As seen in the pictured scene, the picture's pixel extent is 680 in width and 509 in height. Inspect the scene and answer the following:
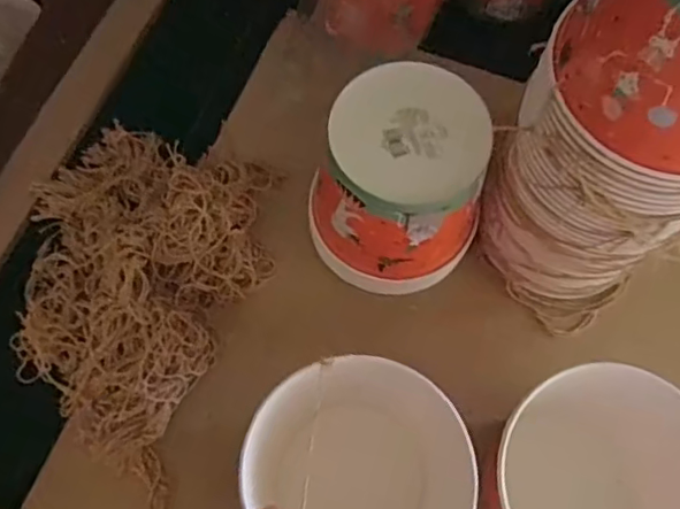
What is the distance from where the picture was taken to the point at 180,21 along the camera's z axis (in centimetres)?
73.3

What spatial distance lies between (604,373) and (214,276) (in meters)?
0.342

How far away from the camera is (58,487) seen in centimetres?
56.6

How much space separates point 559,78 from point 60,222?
47.9cm

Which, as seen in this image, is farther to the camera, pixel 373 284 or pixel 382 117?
pixel 373 284

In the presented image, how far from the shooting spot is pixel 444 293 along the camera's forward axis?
0.696 meters

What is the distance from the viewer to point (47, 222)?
2.128 ft

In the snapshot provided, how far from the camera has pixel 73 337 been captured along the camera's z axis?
0.580 metres

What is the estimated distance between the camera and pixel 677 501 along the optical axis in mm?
530

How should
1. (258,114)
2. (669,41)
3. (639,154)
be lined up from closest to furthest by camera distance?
(669,41)
(639,154)
(258,114)

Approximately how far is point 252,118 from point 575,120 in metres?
0.374

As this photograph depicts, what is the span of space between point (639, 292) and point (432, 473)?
10.39 inches

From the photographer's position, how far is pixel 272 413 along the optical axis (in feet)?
1.519

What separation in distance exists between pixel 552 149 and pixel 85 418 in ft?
1.484

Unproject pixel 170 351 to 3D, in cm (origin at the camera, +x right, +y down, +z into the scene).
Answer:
(-14.6, 8.4, 56.5)

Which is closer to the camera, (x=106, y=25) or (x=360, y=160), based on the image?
(x=360, y=160)

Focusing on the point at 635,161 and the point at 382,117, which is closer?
the point at 635,161

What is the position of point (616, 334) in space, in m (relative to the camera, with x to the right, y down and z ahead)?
(0.266, 0.078, 0.633)

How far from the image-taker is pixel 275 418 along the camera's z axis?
0.464 m

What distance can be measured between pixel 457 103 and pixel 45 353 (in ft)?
1.358

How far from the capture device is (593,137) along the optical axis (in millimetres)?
424

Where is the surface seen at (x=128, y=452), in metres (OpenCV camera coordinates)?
(-0.188, 0.176, 0.579)

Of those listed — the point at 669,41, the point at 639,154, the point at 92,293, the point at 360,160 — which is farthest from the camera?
the point at 92,293
